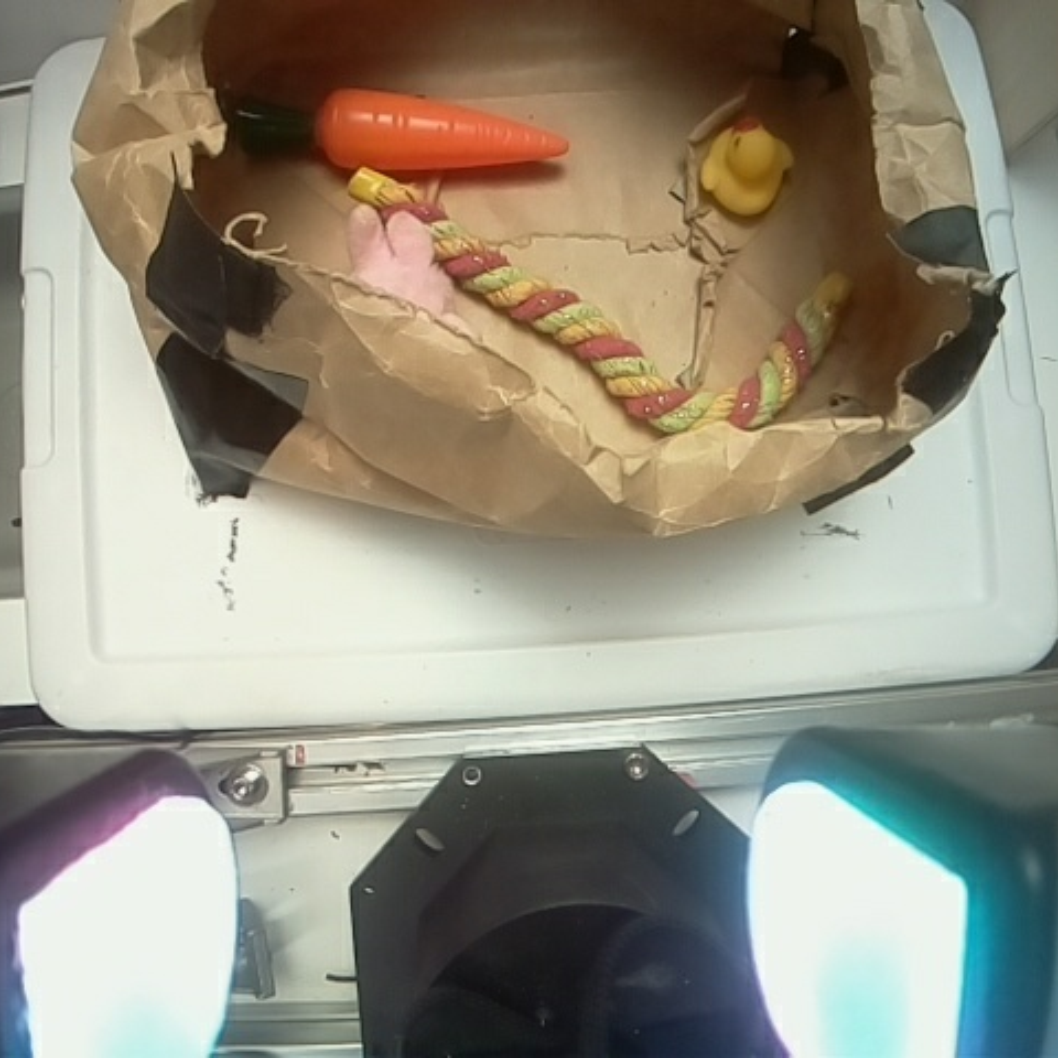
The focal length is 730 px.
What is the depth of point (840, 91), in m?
0.271
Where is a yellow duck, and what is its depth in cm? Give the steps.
Location: (743, 170)
Edge pixels: (713, 141), (777, 195)
Span in pixels = √((777 - 713)² + (195 - 141)²) = 84 px
Real span ≈ 3.3 cm
Distance = focal length × real span / span in pixels = 730 × 3.3 / 84 = 28.7 cm
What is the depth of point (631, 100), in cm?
29.2
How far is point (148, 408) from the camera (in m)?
0.284
